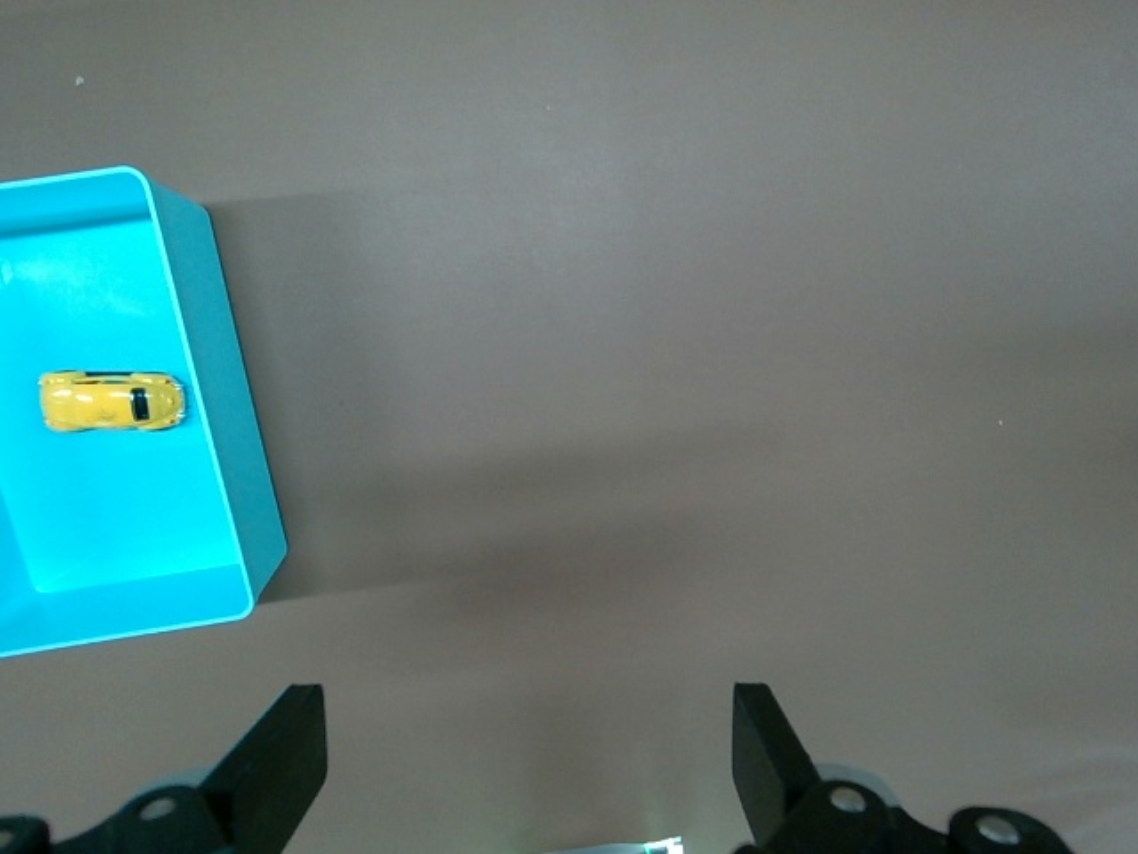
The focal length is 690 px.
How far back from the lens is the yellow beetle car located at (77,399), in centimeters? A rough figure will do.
About 52 cm.

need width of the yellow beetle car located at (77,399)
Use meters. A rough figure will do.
About 0.04 m.

